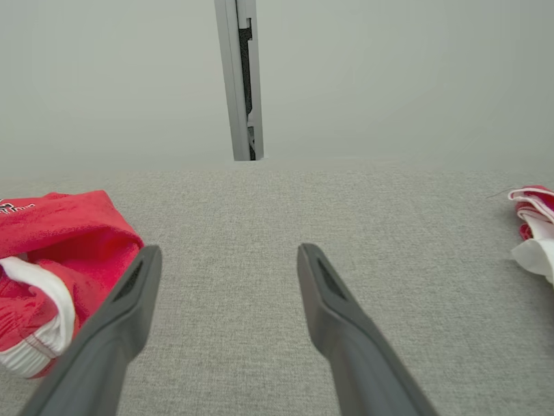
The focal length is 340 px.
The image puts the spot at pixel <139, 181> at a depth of 38 cm.
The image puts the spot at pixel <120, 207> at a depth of 32 cm.
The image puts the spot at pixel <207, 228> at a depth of 28 cm.
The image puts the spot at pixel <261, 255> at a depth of 25 cm.
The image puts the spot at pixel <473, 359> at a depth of 19 cm.
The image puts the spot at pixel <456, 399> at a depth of 17 cm.
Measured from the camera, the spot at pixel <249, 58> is 63 cm away.
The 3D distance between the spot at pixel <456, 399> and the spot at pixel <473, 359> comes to 3 cm.
